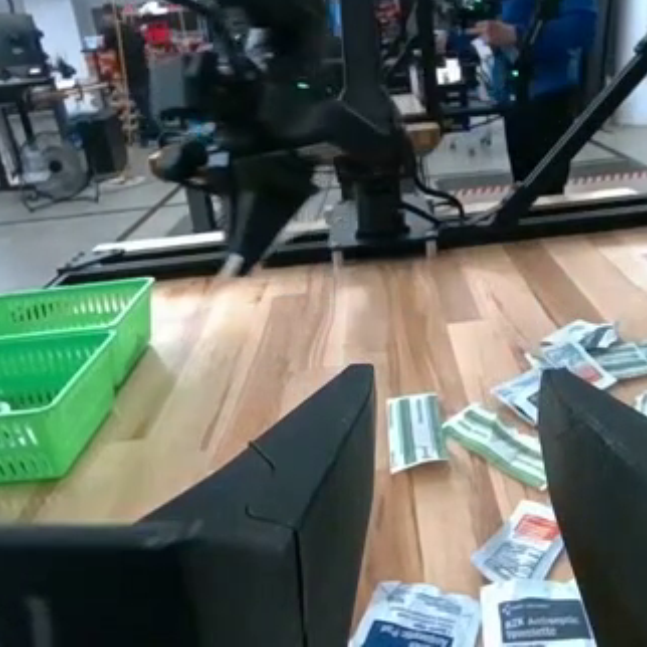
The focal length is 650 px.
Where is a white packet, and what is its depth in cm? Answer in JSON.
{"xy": [519, 553], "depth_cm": 32.0}
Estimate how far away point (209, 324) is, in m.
0.63
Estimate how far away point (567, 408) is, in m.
0.09
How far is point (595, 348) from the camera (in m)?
0.50
